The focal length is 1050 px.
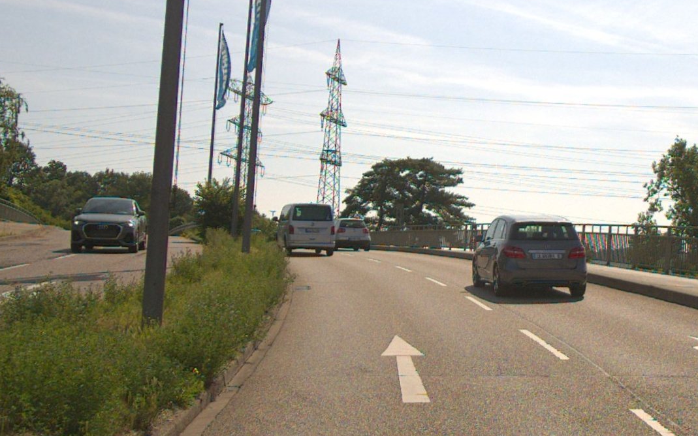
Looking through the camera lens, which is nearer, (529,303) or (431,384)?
(431,384)

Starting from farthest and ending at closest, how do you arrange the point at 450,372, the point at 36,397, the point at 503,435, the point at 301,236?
the point at 301,236 → the point at 450,372 → the point at 503,435 → the point at 36,397

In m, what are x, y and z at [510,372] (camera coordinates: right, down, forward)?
(1.61, 1.46, 10.41)

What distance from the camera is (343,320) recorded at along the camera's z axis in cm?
1560

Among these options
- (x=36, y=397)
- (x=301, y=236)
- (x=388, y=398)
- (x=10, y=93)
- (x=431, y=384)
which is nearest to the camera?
(x=36, y=397)

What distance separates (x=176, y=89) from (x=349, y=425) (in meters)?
4.66

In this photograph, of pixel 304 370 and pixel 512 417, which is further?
pixel 304 370

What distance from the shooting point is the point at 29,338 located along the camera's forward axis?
7.55 metres

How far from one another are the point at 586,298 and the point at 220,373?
1188 cm

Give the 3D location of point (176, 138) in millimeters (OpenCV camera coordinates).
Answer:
(-1772, -788, 11134)

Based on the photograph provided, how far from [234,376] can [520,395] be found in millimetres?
2803

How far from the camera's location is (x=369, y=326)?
14.6 metres

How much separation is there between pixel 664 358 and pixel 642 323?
12.4 feet

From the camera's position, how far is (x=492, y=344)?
41.4ft

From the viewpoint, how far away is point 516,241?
19176 mm

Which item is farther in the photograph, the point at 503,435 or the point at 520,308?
the point at 520,308

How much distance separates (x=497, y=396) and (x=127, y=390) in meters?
3.75

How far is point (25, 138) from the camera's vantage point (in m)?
59.5

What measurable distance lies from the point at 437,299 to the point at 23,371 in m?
13.5

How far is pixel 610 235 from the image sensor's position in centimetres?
3231

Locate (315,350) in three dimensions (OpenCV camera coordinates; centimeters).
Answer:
(-38, 144, 1217)

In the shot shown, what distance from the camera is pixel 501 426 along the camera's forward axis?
25.2 ft

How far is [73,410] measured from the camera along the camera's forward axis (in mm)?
6314
